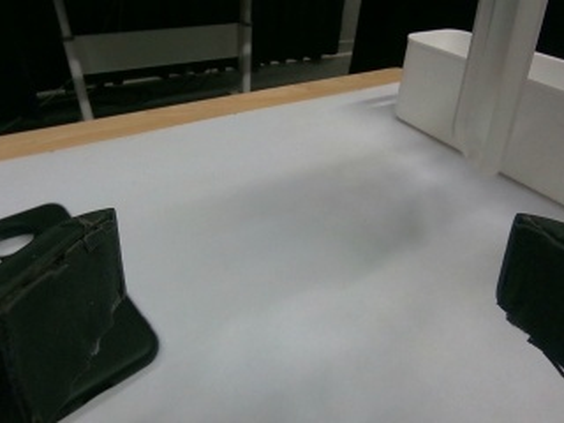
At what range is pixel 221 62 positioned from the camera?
2.193m

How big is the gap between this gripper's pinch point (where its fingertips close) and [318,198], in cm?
22.3

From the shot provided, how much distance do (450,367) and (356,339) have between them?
0.053 meters

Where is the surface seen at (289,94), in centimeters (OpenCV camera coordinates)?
(1.1, -17.2, 56.4)

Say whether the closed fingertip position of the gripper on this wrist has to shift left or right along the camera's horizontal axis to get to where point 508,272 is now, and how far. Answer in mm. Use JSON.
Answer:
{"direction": "right", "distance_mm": 42}

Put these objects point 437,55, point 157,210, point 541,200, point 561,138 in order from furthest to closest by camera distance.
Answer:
point 437,55 → point 541,200 → point 561,138 → point 157,210

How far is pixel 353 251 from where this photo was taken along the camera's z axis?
0.284 m

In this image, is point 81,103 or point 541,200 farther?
point 81,103

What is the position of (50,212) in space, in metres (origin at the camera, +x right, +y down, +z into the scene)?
(-0.171, 0.001, 0.277)

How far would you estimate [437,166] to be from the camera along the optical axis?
392 millimetres

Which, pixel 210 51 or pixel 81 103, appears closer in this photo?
pixel 81 103

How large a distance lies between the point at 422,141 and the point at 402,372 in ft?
0.954

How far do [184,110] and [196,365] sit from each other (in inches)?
14.89

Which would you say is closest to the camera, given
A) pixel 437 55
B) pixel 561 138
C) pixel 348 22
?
pixel 561 138

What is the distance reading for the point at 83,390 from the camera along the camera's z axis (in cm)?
18.3

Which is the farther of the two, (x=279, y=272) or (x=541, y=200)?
(x=541, y=200)

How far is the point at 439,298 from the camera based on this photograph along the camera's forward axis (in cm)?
25.6

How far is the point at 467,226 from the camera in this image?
31.9 cm

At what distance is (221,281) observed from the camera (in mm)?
252

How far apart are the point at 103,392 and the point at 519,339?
0.787 ft

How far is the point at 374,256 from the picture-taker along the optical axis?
283mm

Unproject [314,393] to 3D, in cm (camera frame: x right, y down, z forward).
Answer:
(1.7, 9.5, 19.9)

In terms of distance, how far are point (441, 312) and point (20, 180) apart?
34.7cm

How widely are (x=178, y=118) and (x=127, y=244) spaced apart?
0.823 feet

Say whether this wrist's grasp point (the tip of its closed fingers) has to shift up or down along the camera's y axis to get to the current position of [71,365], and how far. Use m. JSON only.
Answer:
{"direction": "down", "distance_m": 0.020}

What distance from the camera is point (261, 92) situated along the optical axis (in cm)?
56.8

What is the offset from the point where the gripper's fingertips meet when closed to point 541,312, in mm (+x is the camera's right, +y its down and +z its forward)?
(44, 12, -37)
